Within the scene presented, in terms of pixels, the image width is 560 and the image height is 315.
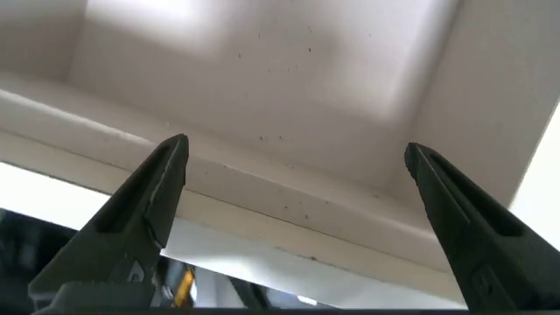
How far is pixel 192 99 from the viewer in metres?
0.279

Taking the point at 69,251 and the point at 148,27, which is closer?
the point at 69,251

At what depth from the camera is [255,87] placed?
27.7 centimetres

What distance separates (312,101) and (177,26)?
146mm

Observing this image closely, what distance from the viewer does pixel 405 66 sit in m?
0.281

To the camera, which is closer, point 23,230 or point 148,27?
point 148,27

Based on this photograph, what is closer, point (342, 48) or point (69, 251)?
point (69, 251)

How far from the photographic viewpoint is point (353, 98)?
284mm

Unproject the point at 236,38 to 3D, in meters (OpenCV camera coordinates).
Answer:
(-0.040, -0.111, 0.271)

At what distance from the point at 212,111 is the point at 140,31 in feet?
0.310

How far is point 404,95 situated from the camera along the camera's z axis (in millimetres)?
284

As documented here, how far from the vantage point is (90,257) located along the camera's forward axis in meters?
0.071

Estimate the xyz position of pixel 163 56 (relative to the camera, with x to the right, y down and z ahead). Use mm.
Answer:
(-108, -93, 267)

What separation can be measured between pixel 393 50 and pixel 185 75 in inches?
8.00

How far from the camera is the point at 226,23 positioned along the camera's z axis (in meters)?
0.269

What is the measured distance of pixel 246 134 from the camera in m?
0.283

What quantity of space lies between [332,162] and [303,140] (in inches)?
1.45

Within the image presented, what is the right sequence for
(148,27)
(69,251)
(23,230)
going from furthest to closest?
(23,230) → (148,27) → (69,251)

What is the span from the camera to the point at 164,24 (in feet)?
0.872

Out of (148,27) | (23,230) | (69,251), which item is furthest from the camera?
(23,230)

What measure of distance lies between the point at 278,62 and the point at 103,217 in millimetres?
222

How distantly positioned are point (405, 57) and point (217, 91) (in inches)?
7.34

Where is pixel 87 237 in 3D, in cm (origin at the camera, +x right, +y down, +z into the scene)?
(-5.2, 2.2, 7.8)
